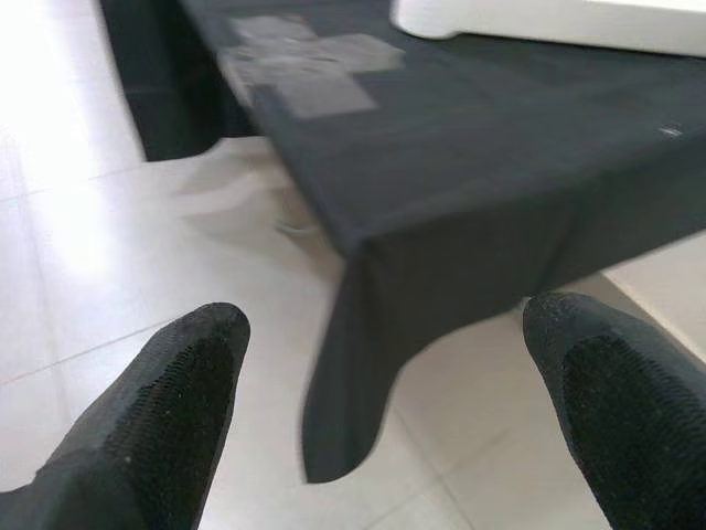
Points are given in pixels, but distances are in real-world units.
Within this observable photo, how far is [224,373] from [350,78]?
1.060ft

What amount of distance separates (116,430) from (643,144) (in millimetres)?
384

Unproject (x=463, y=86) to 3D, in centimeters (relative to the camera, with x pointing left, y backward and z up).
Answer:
(-8.6, -36.6, 14.3)

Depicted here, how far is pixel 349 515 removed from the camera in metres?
0.796

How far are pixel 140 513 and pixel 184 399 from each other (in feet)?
0.055

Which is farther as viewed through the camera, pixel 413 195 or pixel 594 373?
pixel 413 195

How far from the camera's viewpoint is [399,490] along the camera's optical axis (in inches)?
32.85

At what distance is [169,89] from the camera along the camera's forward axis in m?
0.924

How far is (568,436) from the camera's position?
0.272 feet

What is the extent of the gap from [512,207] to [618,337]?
0.221 m

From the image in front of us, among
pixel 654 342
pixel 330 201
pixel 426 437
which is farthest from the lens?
pixel 426 437

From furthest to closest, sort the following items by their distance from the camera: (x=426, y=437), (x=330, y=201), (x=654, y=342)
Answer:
(x=426, y=437), (x=330, y=201), (x=654, y=342)

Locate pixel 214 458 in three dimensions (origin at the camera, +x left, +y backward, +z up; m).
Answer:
(0.026, -0.081, -0.036)

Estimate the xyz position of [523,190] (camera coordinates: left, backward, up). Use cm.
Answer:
(-10.6, -28.9, 4.6)

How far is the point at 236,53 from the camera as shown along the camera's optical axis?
37.1 cm

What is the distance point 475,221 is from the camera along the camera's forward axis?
0.274 m

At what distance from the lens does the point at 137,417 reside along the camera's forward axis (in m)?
0.064

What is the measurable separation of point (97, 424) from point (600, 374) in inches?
3.08

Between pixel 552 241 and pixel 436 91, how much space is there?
5.85 inches

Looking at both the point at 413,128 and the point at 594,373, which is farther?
the point at 413,128

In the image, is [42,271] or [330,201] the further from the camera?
[42,271]

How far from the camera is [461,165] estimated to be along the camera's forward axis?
30.0cm

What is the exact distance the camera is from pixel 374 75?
1.210ft
